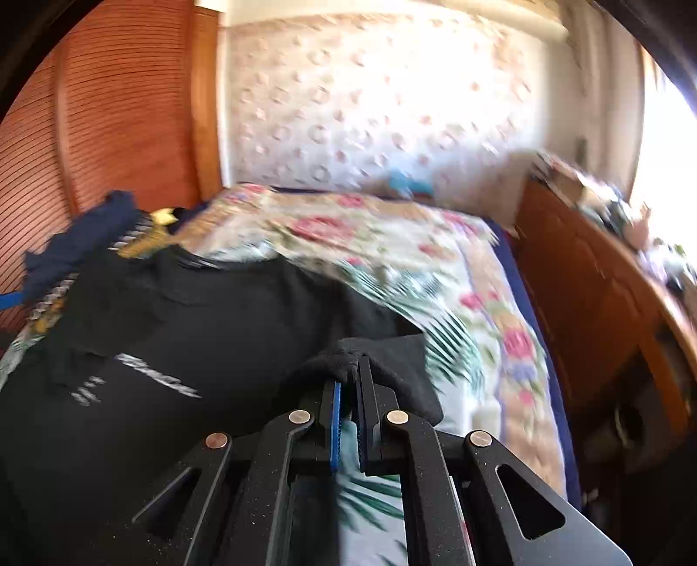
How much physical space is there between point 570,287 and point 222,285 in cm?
147.1

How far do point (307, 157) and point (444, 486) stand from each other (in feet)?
7.097

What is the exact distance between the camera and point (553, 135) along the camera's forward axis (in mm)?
1284

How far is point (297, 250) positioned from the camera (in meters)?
0.896

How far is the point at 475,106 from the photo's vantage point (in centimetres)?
135.9

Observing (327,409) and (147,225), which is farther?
(147,225)

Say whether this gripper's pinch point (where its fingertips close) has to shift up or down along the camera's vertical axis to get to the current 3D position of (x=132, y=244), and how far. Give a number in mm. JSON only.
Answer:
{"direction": "up", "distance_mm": 121}

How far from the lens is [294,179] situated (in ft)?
6.583

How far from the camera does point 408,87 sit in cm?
140.2

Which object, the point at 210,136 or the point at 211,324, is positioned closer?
the point at 211,324

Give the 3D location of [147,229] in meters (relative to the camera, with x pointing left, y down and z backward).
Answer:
(0.334, -0.114, -0.355)

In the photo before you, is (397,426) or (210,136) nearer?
(397,426)

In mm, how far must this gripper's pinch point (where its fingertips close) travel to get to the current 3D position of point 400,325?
120

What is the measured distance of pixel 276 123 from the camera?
1742mm

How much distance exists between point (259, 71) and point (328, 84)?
0.584 meters

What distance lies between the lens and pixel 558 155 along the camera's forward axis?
4.487 ft

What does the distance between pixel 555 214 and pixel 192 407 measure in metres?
1.772

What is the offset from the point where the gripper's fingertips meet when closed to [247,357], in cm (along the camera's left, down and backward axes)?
(7.8, 0.9, -6.7)

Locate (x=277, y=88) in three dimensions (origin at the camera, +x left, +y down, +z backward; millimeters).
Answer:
(528, -1565, -1552)

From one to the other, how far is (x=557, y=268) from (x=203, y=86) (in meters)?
2.640

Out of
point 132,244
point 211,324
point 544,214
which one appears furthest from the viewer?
point 544,214

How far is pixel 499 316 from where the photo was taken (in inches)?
26.60

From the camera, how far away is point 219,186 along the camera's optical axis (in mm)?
2086

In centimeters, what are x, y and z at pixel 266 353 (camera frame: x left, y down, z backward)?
(6.2, 4.3, -20.1)

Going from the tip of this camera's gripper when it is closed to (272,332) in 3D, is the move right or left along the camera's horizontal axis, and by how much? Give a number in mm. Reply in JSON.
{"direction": "left", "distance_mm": 64}

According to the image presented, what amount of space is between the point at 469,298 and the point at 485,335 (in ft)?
0.505

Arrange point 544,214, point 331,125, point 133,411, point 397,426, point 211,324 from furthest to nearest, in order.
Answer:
point 331,125 > point 544,214 > point 211,324 > point 133,411 > point 397,426
